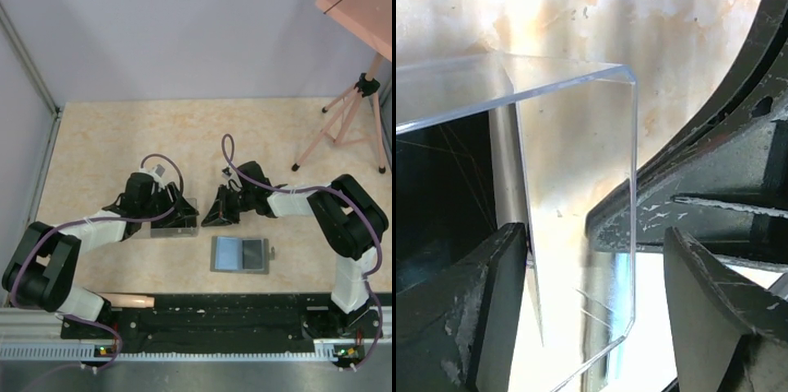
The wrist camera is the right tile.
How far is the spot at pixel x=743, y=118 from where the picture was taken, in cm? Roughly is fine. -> 17 cm
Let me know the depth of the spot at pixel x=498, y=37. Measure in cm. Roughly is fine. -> 17 cm
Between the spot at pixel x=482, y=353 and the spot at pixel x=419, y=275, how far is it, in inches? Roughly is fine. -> 3 in
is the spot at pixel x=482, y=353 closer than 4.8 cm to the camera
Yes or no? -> No
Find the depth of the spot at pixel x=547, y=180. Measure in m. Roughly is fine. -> 0.21 m
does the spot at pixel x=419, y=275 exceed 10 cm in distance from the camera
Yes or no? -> Yes
